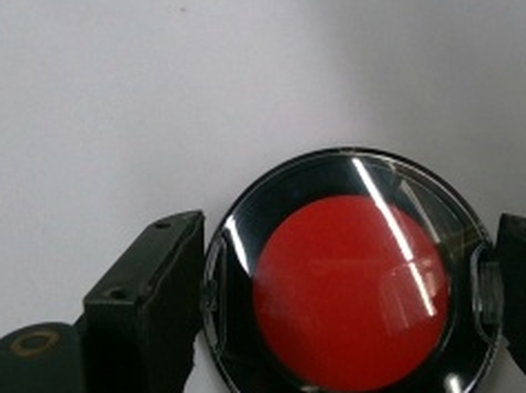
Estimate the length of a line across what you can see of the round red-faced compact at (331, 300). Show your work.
Real size ≈ 4.8 cm
Endpoints: (205, 300), (482, 300)
Size in pixels = 482 - 205 = 277 px
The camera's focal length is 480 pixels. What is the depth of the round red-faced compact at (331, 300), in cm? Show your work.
Distance = focal length * real size / size in pixels = 480 * 4.8 / 277 = 8.3 cm
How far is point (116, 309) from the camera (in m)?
0.062
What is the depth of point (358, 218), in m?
0.086
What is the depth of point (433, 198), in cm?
8.6
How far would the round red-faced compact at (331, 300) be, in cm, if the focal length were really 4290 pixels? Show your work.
Distance = focal length * real size / size in pixels = 4290 * 4.8 / 277 = 74.3 cm
